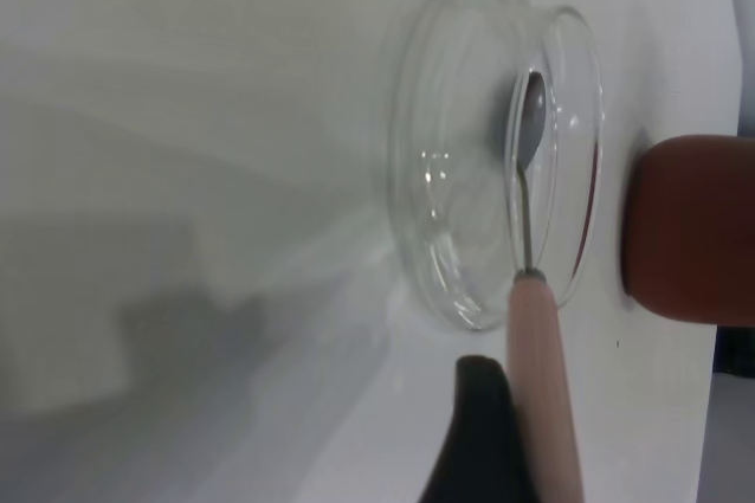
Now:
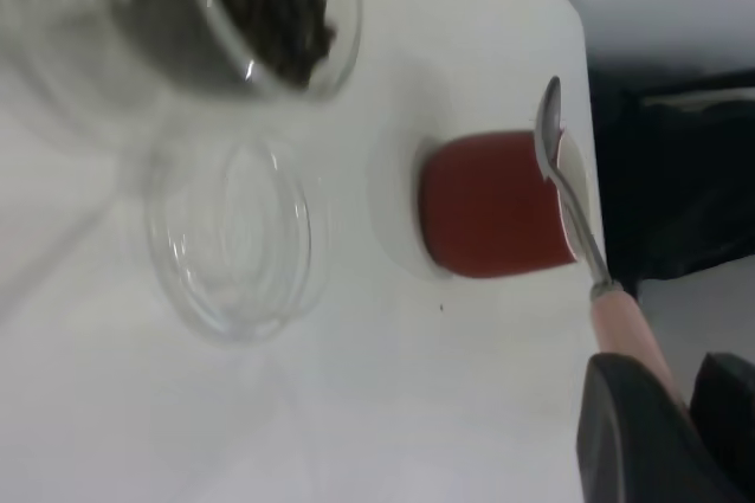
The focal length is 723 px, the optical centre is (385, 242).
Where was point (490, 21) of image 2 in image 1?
[699, 28]
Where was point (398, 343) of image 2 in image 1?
[577, 375]
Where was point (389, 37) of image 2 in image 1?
out of view
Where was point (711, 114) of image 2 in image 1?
out of view
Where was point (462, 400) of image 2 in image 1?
[609, 467]
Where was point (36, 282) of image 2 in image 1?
[260, 109]
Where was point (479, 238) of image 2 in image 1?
[708, 264]
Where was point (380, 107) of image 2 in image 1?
[618, 67]
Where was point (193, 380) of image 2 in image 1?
[396, 350]
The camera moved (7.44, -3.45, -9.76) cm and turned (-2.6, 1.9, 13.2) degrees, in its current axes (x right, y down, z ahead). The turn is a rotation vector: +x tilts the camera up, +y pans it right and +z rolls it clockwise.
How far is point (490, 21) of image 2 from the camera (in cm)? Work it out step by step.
Same point in image 1: (699, 28)
Lens distortion: small
Without the rotation = (699, 28) rotated by (2.6, -1.9, -13.2) degrees = (615, -69)
Disparity in x = 615 − 490 = 125 px
Pixels from centre = 615 − 385 = 230 px
Depth = (focal length × move right − pixels from centre × move ahead) / disparity = (723 × 7.44 − 230 × (-9.76)) / 125 = (5379.12 − (-2244.8)) / 125 = 7623.92 / 125 = 61.0 cm
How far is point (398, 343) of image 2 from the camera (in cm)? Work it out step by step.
Same point in image 1: (577, 375)
Lens distortion: small
Without the rotation = (577, 375) rotated by (2.6, -1.9, -13.2) degrees = (572, 297)
Disparity in x = 572 − 398 = 174 px
Pixels from centre = 572 − 385 = 187 px
Depth = (focal length × move right − pixels from centre × move ahead) / disparity = (723 × 7.44 − 187 × (-9.76)) / 174 = (5379.12 − (-1825.12)) / 174 = 7204.24 / 174 = 41.4 cm
